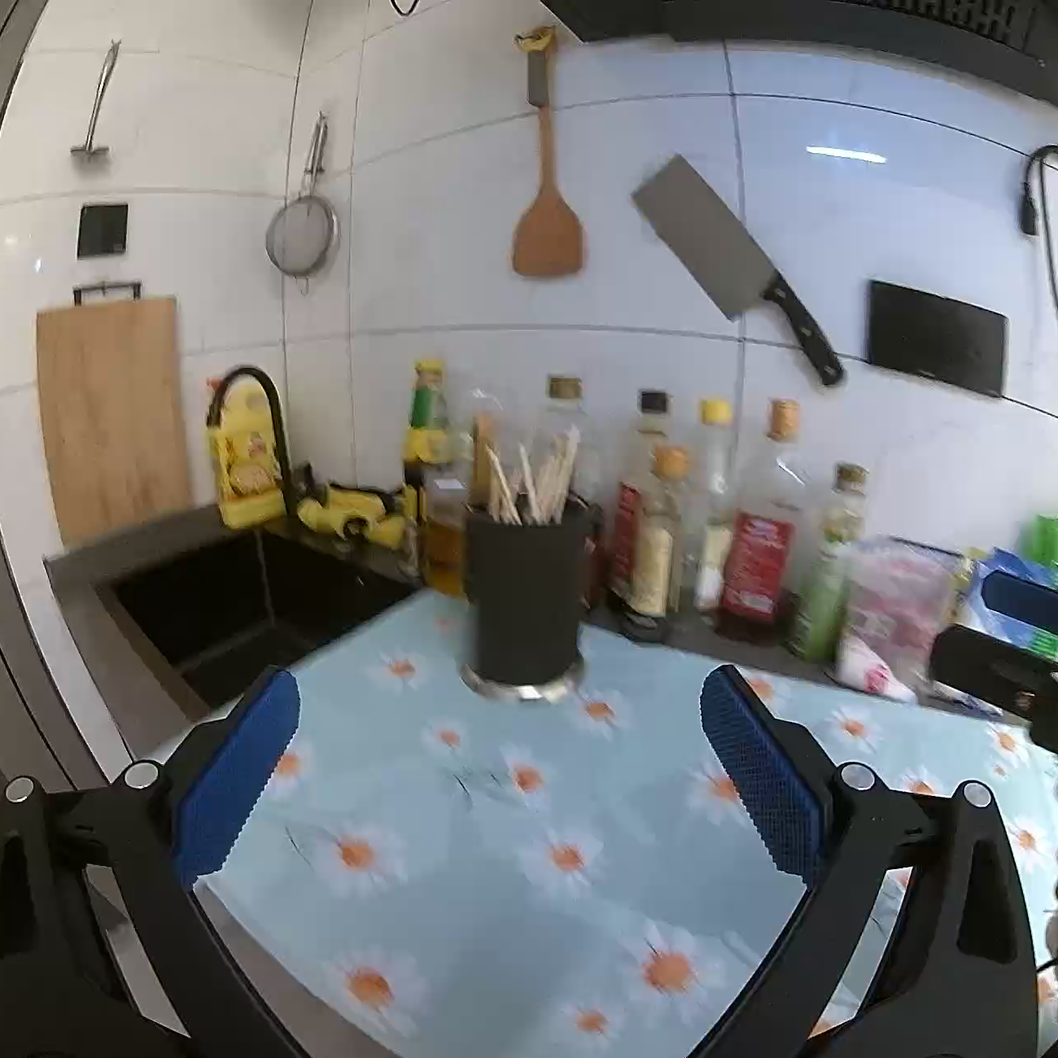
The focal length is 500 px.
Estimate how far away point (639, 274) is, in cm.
49.1
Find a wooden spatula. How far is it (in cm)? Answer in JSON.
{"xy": [550, 237], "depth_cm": 52.1}
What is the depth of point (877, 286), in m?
0.346
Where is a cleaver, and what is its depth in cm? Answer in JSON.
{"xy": [682, 207], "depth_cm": 42.7}
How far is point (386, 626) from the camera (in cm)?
52.7
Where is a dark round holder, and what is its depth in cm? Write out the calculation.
Position in the image: (523, 582)
Edge pixels: (467, 597), (581, 599)
Span in the image = √((581 − 467)² + (599 − 597)²) = 114 px
Real span ≈ 9.3 cm
Distance = focal length × real span ÷ span in the image = 500 × 9.3 ÷ 114 = 40.8 cm
